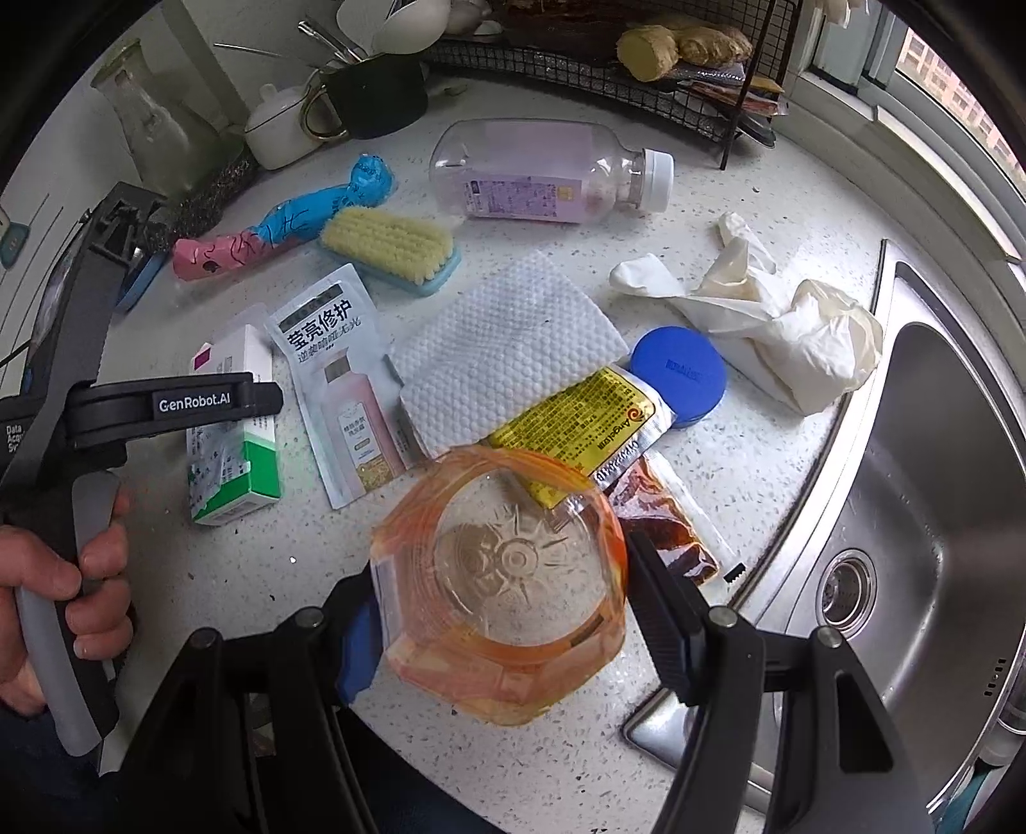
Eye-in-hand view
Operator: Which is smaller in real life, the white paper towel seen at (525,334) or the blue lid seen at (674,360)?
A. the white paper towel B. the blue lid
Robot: B
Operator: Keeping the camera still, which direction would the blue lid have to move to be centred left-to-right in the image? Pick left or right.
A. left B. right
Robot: A
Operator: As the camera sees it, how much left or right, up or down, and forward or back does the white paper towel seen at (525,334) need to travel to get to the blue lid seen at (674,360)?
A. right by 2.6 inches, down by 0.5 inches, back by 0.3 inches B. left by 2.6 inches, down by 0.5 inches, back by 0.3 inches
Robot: A
